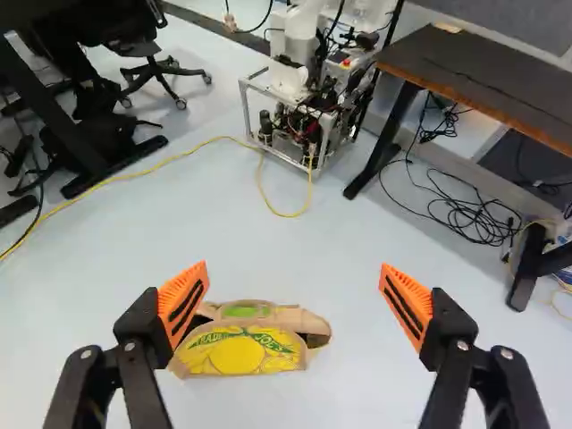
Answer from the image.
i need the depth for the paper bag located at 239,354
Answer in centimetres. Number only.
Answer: 64.6
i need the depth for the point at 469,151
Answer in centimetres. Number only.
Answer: 116.4
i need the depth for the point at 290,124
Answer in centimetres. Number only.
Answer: 111.9
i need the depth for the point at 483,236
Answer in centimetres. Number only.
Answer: 107.0
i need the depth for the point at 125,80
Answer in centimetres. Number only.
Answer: 168.4
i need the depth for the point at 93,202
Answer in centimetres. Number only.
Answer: 107.1
